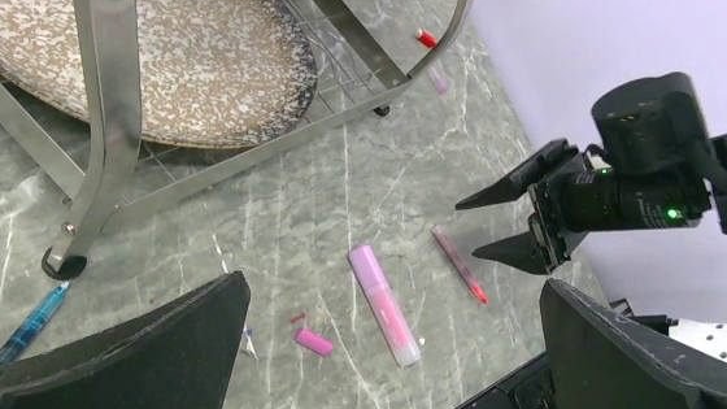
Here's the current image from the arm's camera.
Operator: Is the gripper's left side, from the camera's view, the side facing the small blue pen at pixel (35, 321)?
Robot: yes
Operator: To grab the small blue pen at pixel (35, 321) from the side while staying clear of the pink pen at pixel (382, 301), approach from its right or left side, camera's view?
Robot: left
